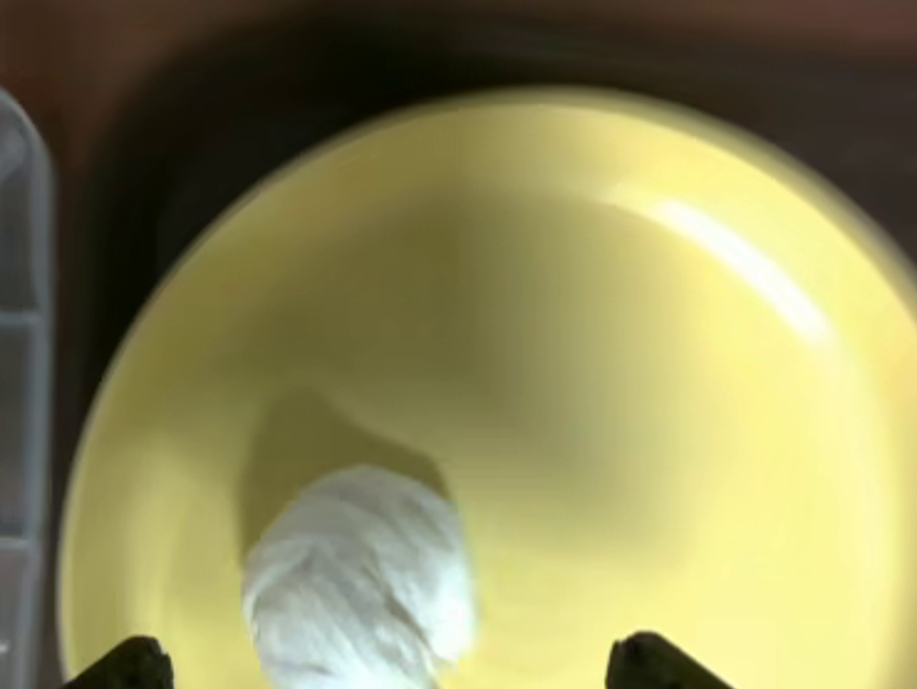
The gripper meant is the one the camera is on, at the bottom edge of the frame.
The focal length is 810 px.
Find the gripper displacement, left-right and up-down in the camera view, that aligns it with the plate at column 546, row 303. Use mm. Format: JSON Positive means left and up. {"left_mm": -36, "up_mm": 12}
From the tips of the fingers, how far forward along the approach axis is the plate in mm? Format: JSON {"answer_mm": 96}
